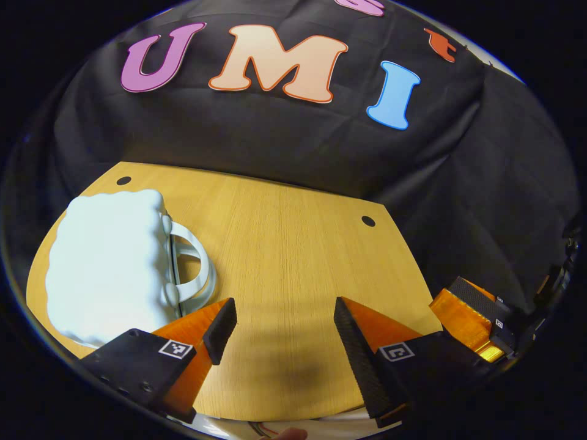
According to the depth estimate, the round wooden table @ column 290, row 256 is 42.3 cm from the camera.
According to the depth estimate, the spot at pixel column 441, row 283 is 62.9 cm from the camera.
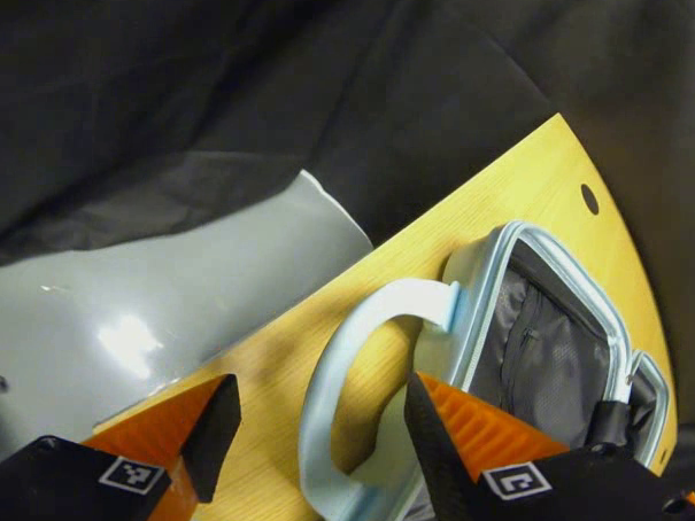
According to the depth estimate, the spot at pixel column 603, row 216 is 48.2 cm from the camera.
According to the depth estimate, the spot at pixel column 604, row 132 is 48.0 cm from the camera.
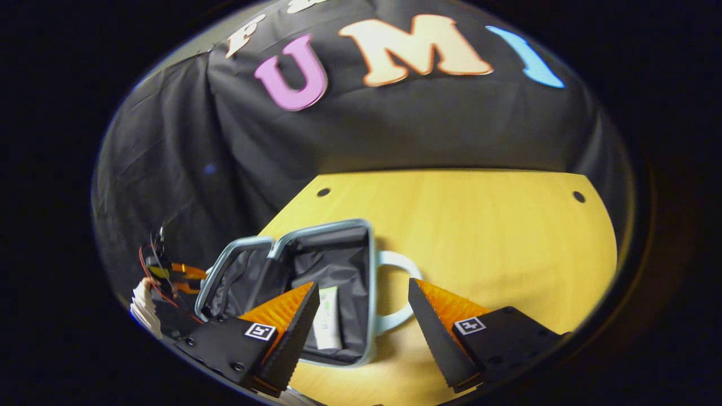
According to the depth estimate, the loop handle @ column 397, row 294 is 27.3 cm from the camera.
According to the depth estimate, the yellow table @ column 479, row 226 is 32.0 cm from the camera.
